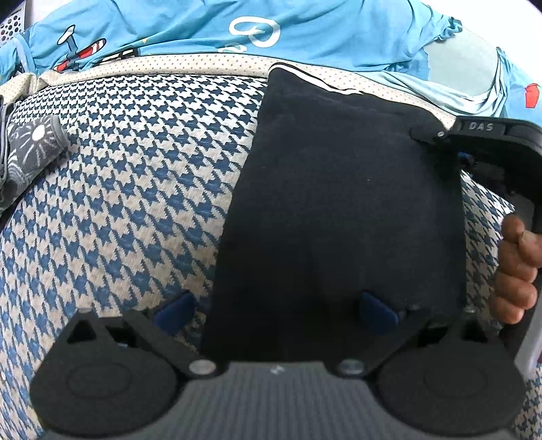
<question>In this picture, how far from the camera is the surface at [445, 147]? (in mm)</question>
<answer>Roughly 169 mm.</answer>
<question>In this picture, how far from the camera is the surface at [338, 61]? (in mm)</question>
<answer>Roughly 278 mm.</answer>
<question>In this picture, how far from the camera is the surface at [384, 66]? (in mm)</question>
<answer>Roughly 266 mm.</answer>
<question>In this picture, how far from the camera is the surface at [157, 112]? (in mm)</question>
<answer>Roughly 236 mm.</answer>
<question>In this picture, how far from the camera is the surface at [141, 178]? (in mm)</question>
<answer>Roughly 192 mm.</answer>
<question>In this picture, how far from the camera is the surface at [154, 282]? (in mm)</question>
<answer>Roughly 153 mm.</answer>
